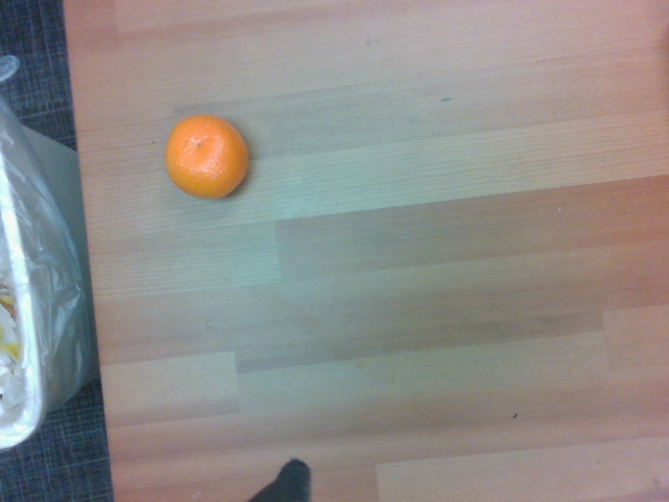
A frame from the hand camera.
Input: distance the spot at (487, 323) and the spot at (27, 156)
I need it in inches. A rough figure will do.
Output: 15 inches
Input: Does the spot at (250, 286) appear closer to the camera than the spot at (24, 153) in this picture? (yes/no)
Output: yes
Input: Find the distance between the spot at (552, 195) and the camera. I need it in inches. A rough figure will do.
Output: 17 inches
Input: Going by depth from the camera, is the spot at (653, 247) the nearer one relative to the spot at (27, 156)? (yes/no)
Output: yes
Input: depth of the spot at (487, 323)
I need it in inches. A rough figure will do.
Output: 17 inches
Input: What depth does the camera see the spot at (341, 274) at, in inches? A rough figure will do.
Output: 17 inches
